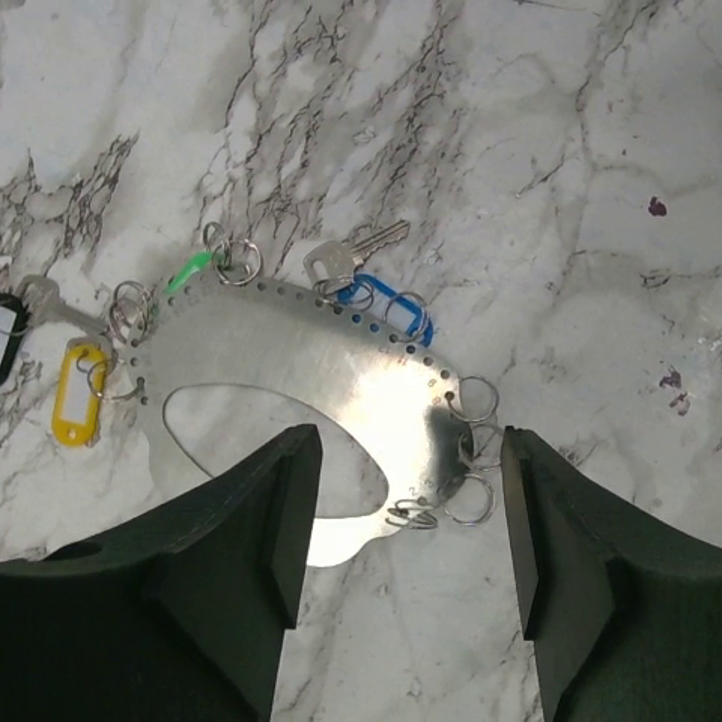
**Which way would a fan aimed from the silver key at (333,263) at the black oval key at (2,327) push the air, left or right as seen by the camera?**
left

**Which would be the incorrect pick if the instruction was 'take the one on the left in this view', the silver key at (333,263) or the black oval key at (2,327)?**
the silver key

